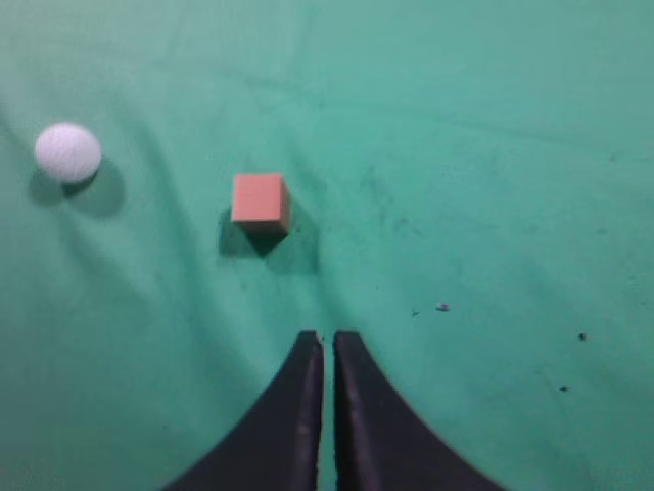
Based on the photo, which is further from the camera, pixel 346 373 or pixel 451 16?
pixel 451 16

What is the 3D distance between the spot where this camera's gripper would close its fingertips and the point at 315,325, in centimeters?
18.1

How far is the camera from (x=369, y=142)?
13.08 inches

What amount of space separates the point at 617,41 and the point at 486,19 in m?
0.086

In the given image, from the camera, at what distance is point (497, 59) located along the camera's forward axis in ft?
1.122

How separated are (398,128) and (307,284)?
0.394ft

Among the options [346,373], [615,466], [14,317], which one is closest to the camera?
[346,373]

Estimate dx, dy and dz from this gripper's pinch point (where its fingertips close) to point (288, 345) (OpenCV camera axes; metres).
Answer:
(-0.023, 0.044, 0.176)

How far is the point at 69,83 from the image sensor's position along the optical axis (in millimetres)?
375

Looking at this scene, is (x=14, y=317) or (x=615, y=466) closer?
(x=615, y=466)

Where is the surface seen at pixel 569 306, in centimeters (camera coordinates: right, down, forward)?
(13.6, 4.5, 28.6)

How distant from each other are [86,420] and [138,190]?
144mm

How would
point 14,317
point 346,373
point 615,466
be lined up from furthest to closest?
point 14,317, point 615,466, point 346,373

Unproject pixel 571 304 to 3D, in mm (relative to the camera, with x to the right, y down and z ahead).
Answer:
(138, 44, 287)

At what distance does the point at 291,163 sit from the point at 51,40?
0.223 metres

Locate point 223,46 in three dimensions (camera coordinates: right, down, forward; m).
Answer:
(-0.078, -0.132, 0.370)

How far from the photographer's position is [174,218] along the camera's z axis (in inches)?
12.86

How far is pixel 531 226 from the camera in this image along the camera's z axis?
0.994 feet

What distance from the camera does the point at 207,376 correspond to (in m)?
0.296

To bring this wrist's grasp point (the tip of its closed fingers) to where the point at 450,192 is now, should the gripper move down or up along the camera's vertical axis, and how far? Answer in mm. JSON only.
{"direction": "up", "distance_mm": 47}

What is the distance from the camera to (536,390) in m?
0.275

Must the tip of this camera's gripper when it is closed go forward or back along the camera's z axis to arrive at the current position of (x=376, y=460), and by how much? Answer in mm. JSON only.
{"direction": "back", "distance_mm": 53}

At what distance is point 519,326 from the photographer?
286 mm

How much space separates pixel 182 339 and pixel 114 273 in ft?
0.211

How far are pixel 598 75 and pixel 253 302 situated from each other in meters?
0.266

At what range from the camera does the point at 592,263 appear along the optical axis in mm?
292
